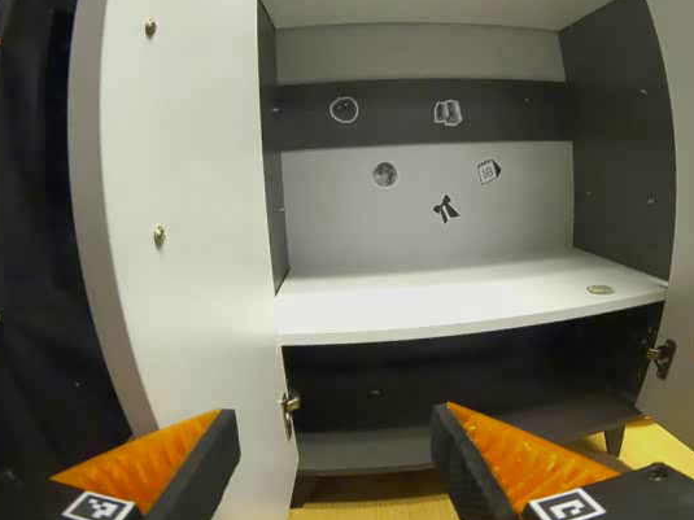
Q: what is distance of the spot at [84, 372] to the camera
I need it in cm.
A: about 88.2 cm
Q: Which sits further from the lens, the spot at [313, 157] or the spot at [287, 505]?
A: the spot at [313, 157]
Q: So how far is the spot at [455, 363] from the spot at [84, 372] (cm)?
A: about 88.8 cm
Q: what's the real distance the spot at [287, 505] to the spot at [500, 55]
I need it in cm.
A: about 78.2 cm
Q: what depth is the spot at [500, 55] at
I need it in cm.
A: about 58.8 cm
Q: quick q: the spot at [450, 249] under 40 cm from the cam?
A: no
